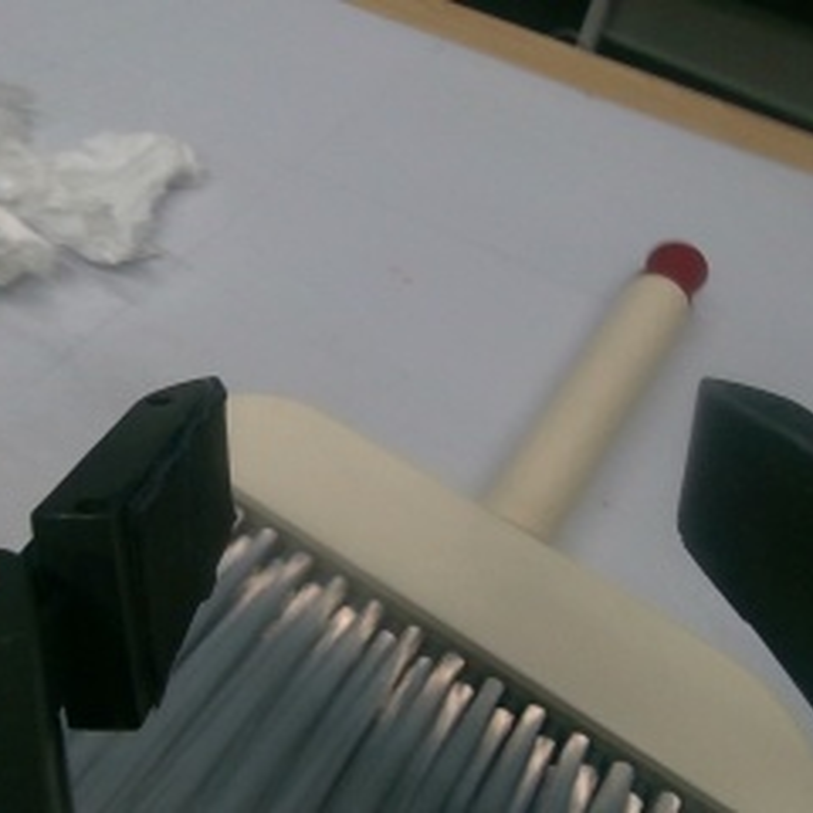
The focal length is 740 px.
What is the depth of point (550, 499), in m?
0.20
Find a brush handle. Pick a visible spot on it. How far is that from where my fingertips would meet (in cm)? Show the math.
Where the fingertips would meet: pixel (456, 462), depth: about 11.2 cm
Brush handle: pixel (550, 465), depth: about 20.4 cm
Forward = object depth - fingertip depth = 20.4 - 11.2 = 9.2 cm
Right of the fingertips: about 3.3 cm
Down from the fingertips: about 0.8 cm
Straight-line distance = sqrt(forward^2 + right^2 + down^2) = sqrt(9.2^2 + 3.3^2 + 0.8^2) = 9.8 cm
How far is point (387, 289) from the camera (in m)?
0.25
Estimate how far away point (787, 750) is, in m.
0.14
